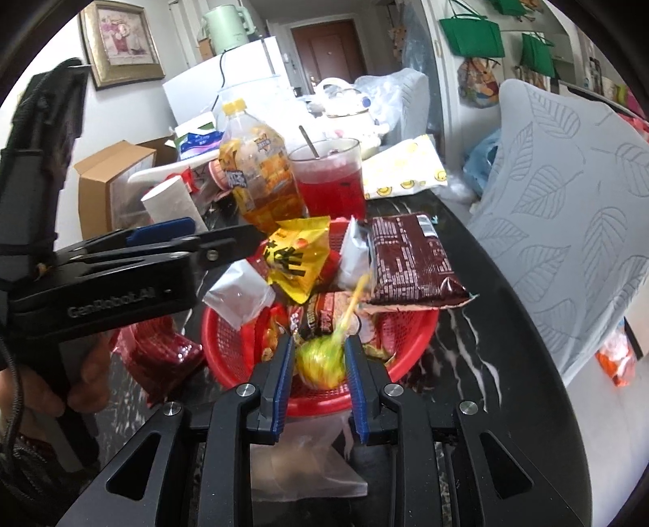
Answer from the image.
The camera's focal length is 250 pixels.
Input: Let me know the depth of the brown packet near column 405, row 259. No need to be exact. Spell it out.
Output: one hundred forty-two millimetres
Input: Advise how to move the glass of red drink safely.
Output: Grip it gently around the sides and keep it upright so that the drink and the utensil inside don't spill out.
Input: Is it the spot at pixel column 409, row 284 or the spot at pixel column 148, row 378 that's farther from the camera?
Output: the spot at pixel column 148, row 378
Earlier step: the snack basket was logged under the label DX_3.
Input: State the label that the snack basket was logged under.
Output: DX_3
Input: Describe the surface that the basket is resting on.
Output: The basket is on a dark, shiny tabletop with pale marble-like streaks.
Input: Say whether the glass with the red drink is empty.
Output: No, it has red liquid in it.
